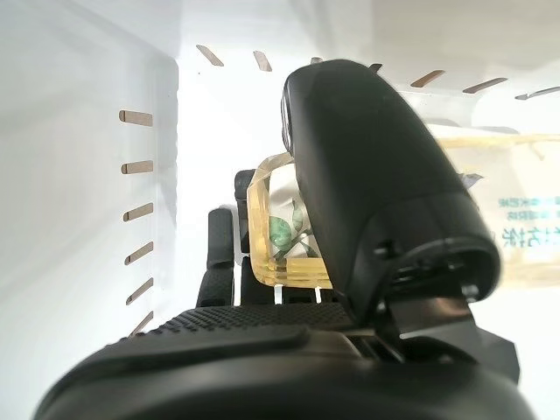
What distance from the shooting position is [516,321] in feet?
0.600

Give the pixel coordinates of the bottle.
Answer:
(277,228)
